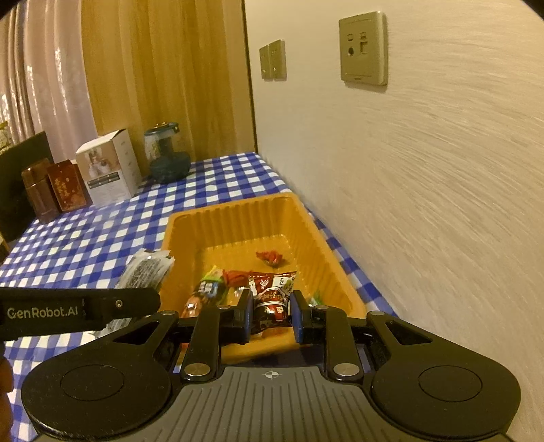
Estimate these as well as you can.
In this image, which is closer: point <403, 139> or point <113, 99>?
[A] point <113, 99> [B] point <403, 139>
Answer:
B
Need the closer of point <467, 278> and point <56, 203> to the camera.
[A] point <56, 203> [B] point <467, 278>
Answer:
B
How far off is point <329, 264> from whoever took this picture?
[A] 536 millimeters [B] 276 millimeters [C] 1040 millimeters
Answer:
B
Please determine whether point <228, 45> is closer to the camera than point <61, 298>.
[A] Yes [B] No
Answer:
B
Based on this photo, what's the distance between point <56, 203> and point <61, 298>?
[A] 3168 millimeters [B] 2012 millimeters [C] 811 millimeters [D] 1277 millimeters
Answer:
C
